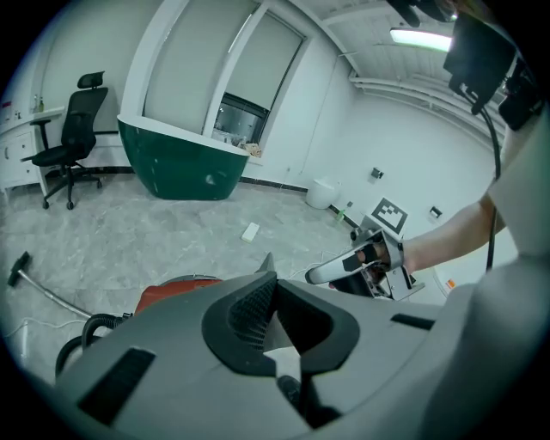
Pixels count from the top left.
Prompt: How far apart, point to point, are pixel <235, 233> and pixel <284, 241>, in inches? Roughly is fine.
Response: 17 in or so.

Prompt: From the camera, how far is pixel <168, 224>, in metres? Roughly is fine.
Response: 0.80 m or so.

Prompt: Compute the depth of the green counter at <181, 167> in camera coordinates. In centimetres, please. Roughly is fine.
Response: I'd estimate 86 cm.

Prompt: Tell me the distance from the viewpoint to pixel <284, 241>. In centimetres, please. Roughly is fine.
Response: The camera is 117 cm from pixel <284, 241>.

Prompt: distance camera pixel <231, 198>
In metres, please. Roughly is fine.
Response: 1.46 m from the camera.

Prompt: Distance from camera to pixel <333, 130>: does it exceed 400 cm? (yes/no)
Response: No

